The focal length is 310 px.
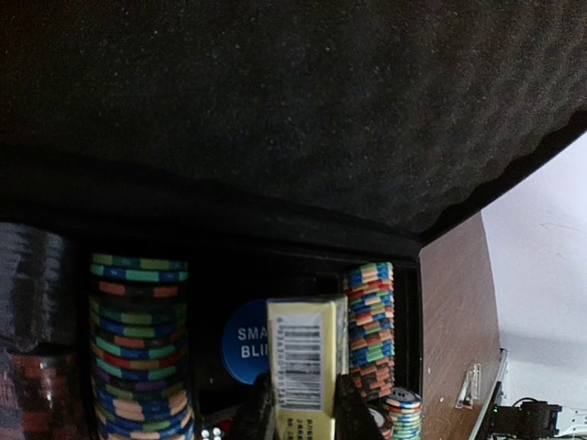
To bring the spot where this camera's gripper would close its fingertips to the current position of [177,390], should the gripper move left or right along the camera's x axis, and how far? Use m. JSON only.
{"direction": "left", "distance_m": 0.045}

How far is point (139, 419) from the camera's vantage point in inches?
3.18

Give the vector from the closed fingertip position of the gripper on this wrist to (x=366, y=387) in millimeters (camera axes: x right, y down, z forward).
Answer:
(40, 46, 80)

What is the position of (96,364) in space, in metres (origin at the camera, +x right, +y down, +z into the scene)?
(-0.070, 0.046, 0.083)

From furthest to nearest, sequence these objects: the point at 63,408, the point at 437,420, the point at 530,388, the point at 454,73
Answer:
the point at 530,388
the point at 437,420
the point at 454,73
the point at 63,408

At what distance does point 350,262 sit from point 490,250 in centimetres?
58.8

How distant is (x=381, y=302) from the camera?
0.18m

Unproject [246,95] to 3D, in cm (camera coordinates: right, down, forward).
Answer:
(-1.7, -4.2, 8.9)

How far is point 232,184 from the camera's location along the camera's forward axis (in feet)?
0.41

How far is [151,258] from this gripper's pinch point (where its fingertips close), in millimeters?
67

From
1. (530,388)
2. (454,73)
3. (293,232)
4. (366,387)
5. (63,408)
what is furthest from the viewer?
(530,388)

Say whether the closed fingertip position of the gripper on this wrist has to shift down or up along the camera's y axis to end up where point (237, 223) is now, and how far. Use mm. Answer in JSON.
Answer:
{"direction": "up", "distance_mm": 55}

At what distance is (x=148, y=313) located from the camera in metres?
0.09

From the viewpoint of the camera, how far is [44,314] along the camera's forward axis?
69 mm

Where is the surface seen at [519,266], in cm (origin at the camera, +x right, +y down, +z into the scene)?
(48.8, 8.3, 56.9)

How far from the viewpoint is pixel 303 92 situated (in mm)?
95

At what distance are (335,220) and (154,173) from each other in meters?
0.10

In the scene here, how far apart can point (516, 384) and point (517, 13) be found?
86.8cm

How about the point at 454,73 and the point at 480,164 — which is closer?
the point at 454,73

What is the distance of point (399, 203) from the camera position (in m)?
0.19

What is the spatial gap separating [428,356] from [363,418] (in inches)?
11.69

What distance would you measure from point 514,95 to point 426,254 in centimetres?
24.1

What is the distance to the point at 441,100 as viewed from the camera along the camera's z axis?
115 millimetres

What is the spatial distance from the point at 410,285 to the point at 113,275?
226 millimetres

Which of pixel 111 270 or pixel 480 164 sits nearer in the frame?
pixel 111 270

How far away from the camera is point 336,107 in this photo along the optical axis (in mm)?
106

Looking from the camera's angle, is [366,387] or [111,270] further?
[366,387]
